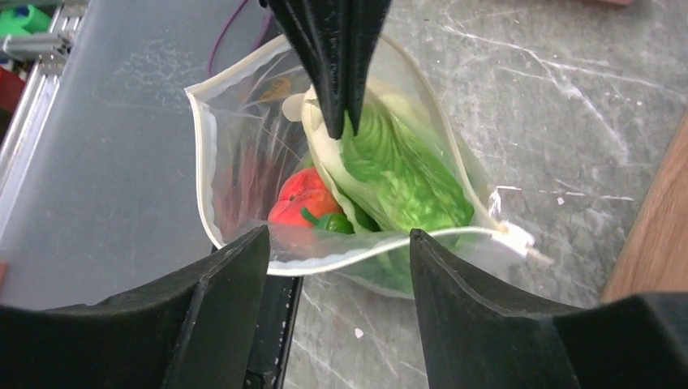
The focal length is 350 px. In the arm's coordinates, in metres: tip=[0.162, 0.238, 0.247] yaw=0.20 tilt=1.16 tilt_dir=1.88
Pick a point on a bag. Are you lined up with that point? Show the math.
Bag: pixel (368, 255)
Going straight down, the gripper lands at: (352, 245)
Gap right in the picture ≈ 0.009 m
Gap up in the picture ≈ -0.006 m
Picture right, in the arm's axes = (cos(yaw), sin(yaw)) = (cos(0.20), sin(0.20)) = (0.980, 0.199)
Picture up, in the arm's axes = (-sin(yaw), cos(yaw)) = (-0.199, 0.980)
Move = gap right × picture right + gap up × picture up = 0.009 × (0.980, 0.199) + (-0.006) × (-0.199, 0.980) = (0.010, -0.004) m
New position = tip + move = (0.162, 0.238) + (0.010, -0.004) = (0.172, 0.234) m
Distance to move = √(0.010² + (-0.004)²) = 0.011 m
Lined up (within 0.02 m)? 0.011 < 0.02, so yes
